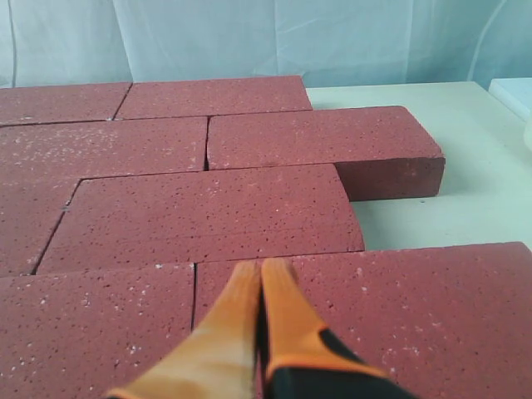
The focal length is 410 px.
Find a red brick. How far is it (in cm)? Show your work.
Pixel: (208, 212)
Opposite edges: (59, 226), (351, 206)
Size in the image = √((351 - 59)² + (226 - 206)²) = 293 px
Actual size ≈ 23.6 cm
Depth = focal length × actual size / size in the image = 410 × 23.6 / 293 = 33.0 cm
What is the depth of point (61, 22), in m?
0.644
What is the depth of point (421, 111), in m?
0.593
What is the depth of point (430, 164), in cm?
40.3
